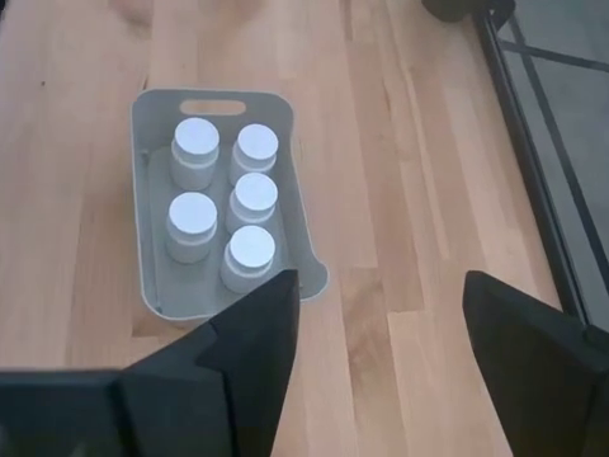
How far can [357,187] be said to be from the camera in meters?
0.467

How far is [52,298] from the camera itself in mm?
348

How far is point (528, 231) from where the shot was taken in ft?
1.687

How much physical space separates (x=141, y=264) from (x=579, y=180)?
7.077 feet

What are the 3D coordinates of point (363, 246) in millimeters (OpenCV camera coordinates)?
(65, 20, 441)

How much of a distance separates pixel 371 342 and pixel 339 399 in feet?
0.205

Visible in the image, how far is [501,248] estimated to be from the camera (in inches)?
19.38

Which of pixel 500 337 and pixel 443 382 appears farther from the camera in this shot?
pixel 443 382

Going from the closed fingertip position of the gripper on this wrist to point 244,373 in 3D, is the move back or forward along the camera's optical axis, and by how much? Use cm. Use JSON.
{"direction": "back", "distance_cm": 3.7}

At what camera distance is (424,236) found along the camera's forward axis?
18.40 inches

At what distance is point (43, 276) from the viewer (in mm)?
353

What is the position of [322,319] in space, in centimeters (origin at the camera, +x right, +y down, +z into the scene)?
(1.9, 8.8, 40.1)

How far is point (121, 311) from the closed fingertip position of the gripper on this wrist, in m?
0.307

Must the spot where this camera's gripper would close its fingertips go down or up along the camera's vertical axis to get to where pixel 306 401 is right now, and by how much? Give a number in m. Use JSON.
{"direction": "down", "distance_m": 0.137}

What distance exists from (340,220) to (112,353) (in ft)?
0.803

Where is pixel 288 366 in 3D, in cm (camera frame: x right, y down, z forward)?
(-0.3, 3.2, 9.6)

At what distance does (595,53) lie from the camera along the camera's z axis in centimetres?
233.9

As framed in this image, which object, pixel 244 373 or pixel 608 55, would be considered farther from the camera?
pixel 608 55

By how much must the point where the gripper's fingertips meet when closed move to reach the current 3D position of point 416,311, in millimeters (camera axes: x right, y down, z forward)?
(100, 70, 323)

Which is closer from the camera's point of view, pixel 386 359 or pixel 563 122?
pixel 386 359

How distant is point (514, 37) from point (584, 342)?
2.635 meters

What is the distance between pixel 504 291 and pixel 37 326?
36.2 centimetres

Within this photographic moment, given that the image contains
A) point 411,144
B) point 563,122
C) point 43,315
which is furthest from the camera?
point 563,122

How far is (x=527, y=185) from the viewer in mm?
541

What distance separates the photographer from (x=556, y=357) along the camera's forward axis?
0.202 ft

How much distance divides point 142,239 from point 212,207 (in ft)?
0.202

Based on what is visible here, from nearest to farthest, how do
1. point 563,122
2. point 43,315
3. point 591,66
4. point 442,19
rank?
point 43,315 < point 442,19 < point 563,122 < point 591,66
